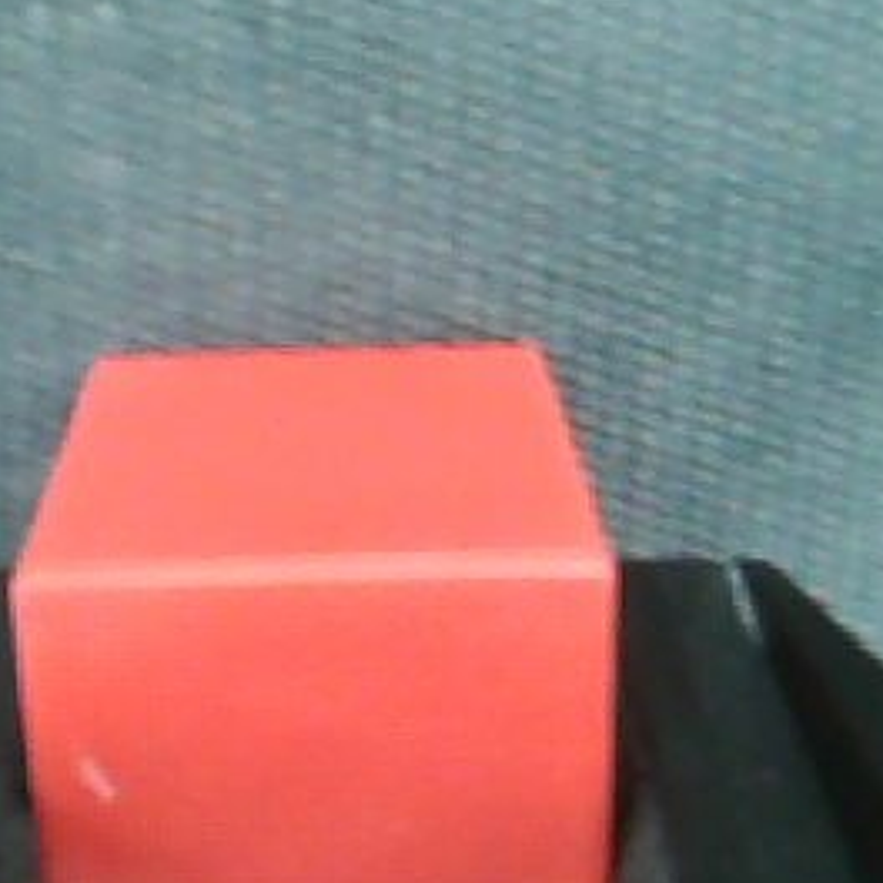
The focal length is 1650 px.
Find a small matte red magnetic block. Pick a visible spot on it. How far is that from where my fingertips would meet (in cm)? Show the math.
Where the fingertips would meet: pixel (310, 642), depth ≈ 12.0 cm
Small matte red magnetic block: pixel (319, 583), depth ≈ 9.1 cm
Ahead = object depth - fingertip depth = 9.1 - 12.0 = -2.9 cm
Right of the fingertips ≈ 0.0 cm
Down from the fingertips ≈ -1.0 cm
Straight-line distance = sqrt(ahead^2 + right^2 + down^2) = sqrt((-2.9)^2 + 0.0^2 + (-1.0)^2) = 3.1 cm
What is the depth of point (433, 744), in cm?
9.5
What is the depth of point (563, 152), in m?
0.115
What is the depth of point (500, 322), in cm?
11.9
